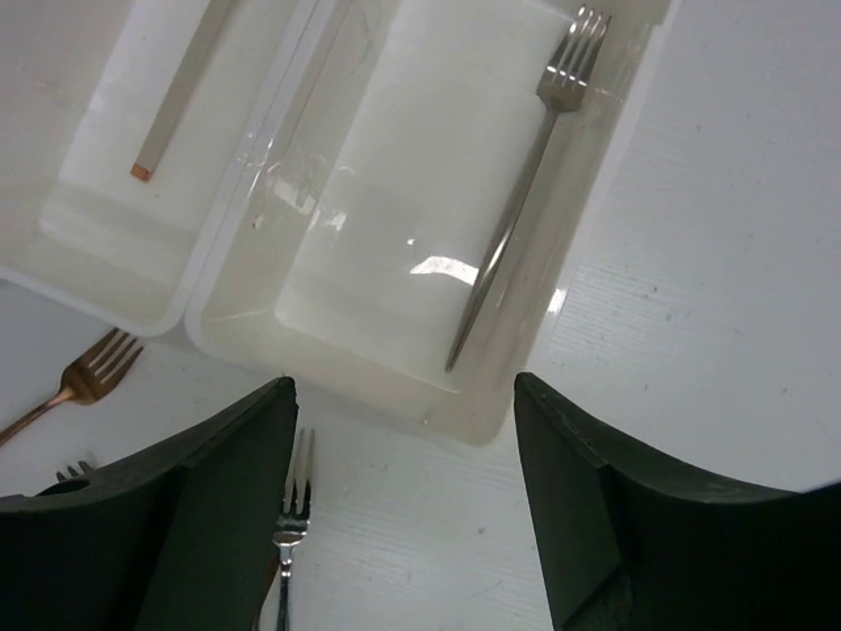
Prompt: To come at the copper fork at x=103, y=364 from its side facing the gripper, should you approach it from its right or left, in the camera's view?
Response: Right.

Prompt: If I drag the silver fork at x=565, y=79 straight away from the copper fork at x=103, y=364, which way does it move in the image, right or left?
Response: Right.

